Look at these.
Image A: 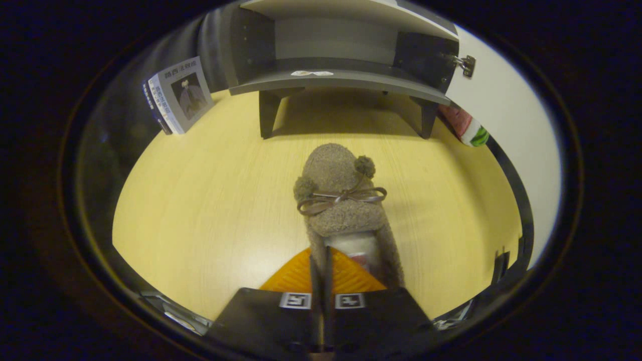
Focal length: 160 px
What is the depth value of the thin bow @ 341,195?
approx. 5.4 inches

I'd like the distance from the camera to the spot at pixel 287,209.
approx. 8.2 inches

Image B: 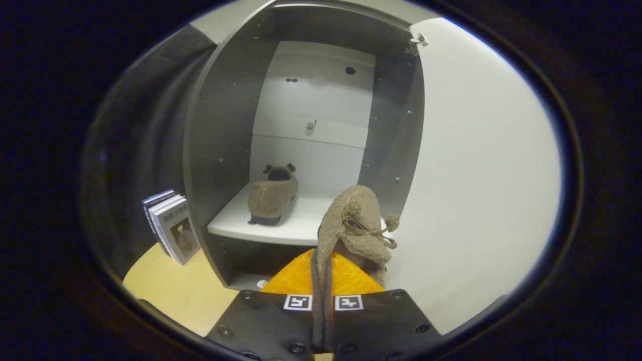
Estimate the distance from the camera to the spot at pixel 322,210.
approx. 14.2 inches

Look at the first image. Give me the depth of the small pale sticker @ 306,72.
approx. 7.7 inches

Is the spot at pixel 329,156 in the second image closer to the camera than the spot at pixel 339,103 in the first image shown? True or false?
false

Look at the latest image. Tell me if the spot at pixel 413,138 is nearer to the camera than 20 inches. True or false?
true

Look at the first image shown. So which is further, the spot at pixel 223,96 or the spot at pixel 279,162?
the spot at pixel 223,96

